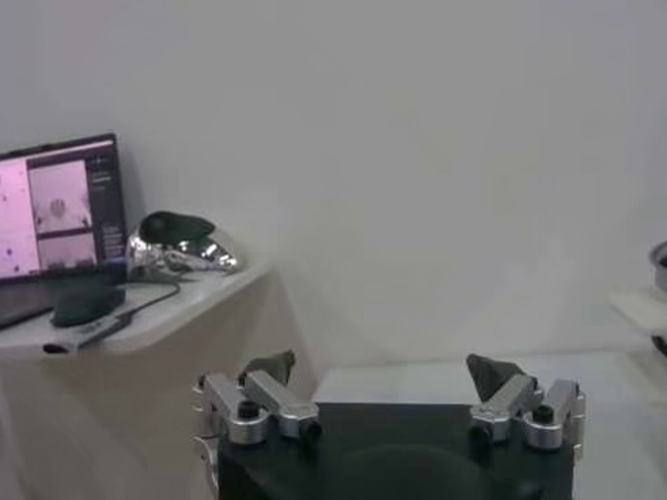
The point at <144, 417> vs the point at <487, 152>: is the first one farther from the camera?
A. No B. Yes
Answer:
B
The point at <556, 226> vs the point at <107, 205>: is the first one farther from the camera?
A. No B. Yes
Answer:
A
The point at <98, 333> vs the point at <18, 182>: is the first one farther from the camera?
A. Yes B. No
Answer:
B
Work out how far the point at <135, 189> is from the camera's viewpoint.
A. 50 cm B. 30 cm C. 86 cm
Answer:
C
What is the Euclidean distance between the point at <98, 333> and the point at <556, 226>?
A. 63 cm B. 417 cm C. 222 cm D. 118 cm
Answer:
A
